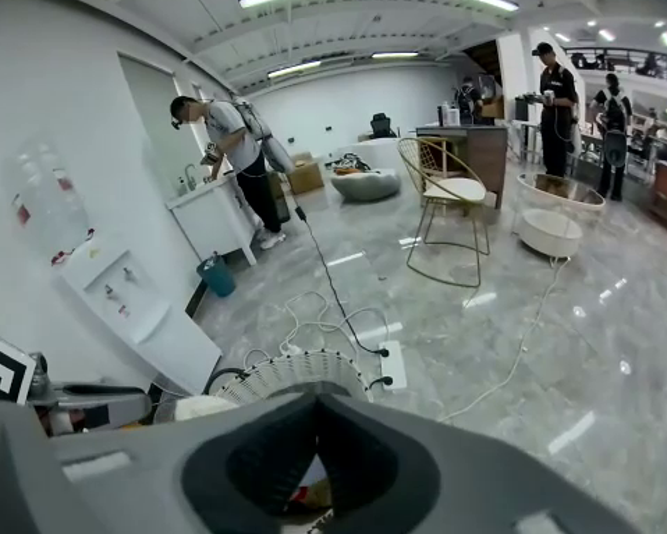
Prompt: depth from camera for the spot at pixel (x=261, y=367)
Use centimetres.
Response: 46.1

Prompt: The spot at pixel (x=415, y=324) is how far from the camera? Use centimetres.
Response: 92.1

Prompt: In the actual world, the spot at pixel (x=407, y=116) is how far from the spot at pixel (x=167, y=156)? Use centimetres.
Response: 562.0

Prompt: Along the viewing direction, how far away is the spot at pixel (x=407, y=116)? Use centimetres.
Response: 483.8

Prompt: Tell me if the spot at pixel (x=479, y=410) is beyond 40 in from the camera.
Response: No.

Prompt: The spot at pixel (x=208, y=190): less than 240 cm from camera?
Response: Yes.

